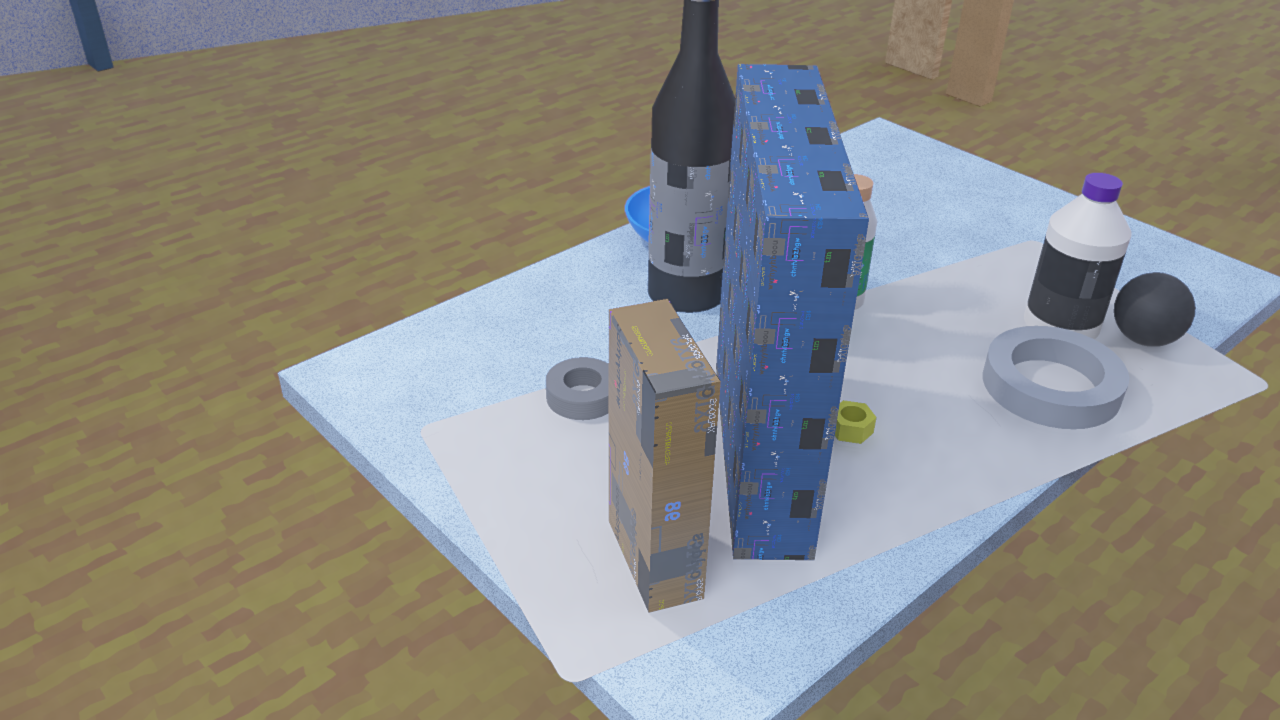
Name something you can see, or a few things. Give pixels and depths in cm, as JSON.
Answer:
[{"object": "nut", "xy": [854, 422], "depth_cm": 86.9}, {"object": "ball", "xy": [1154, 309], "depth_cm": 94.8}]

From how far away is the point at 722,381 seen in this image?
2.894 feet

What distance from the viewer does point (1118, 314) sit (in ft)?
3.203

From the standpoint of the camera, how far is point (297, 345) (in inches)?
94.04

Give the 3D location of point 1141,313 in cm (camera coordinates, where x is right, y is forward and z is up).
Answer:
(43.9, 95.4, 4.1)

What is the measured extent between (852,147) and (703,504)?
0.753 meters

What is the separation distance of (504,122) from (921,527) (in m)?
2.754

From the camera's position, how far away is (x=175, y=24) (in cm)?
371.5

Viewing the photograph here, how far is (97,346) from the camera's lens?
7.787 feet

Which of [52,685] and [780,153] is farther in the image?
[52,685]

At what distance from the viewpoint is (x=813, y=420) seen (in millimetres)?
695

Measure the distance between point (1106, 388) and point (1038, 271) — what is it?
13.8cm

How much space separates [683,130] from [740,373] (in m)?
0.271

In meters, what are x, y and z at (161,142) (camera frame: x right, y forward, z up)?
(-1.400, 3.192, 0.636)

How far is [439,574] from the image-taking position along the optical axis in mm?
1860

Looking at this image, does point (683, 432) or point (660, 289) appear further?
point (660, 289)

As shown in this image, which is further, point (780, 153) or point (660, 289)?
point (660, 289)

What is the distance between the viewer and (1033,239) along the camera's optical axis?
114.5 cm
